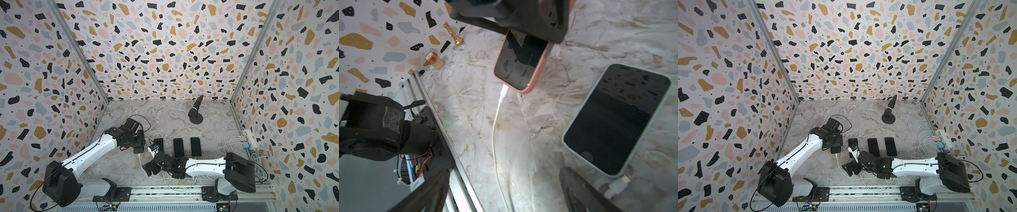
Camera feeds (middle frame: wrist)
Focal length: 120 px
the green-cased phone at pixel <617, 119> L/R ... right
tool tip to the green-cased phone at pixel <617, 119> along axis ... 74 mm
